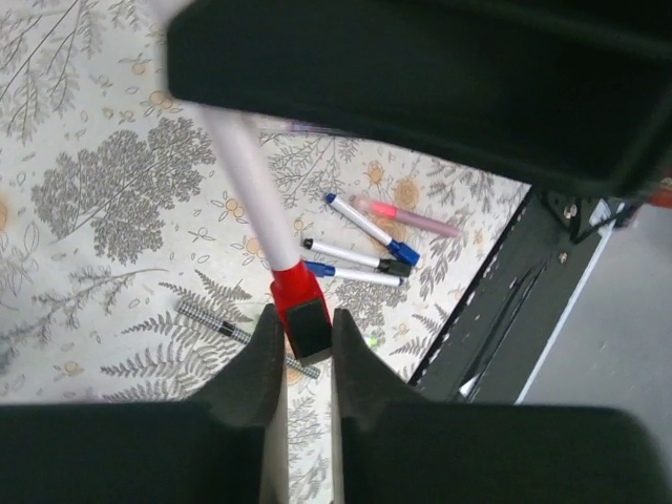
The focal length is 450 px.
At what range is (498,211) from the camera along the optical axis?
482 millimetres

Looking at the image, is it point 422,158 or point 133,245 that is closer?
point 133,245

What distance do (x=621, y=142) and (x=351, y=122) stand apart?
4.3 cm

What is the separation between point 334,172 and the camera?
15.61 inches

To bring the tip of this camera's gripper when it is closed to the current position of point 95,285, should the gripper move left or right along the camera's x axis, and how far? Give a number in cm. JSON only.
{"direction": "left", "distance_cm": 16.3}

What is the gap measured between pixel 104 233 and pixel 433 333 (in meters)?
0.30

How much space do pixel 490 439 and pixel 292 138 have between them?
36.7cm

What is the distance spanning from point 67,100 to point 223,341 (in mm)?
206

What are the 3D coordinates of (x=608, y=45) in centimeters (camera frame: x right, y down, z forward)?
(4.0, -3.0, 6.8)

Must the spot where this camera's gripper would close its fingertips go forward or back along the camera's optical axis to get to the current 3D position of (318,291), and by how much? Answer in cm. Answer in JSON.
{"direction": "back", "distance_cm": 2.6}

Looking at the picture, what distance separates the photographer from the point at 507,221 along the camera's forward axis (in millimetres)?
487

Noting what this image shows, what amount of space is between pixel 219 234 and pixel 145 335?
0.306 feet

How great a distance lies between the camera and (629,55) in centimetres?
6.7

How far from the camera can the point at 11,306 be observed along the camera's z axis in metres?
0.29

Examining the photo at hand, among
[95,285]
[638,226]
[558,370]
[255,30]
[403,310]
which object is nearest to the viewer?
[255,30]

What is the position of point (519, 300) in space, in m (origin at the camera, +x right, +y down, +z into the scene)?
(0.197, 0.053, 0.492)

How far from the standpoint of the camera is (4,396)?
0.939 ft

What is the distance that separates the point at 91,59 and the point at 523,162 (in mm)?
336

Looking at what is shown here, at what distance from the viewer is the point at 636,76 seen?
68 millimetres

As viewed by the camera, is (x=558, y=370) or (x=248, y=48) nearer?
(x=248, y=48)

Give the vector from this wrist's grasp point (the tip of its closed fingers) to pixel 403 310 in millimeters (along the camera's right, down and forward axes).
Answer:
(71, 35, 278)

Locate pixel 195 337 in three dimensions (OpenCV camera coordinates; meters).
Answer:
(-0.108, 0.066, 0.342)

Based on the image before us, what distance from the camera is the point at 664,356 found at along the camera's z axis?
0.61m

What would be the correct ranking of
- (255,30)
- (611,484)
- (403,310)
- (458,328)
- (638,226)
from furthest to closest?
(638,226) → (458,328) → (403,310) → (255,30) → (611,484)

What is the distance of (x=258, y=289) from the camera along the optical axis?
36.4 centimetres

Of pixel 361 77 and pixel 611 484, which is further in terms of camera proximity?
pixel 361 77

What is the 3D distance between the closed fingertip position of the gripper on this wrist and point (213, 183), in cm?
23.1
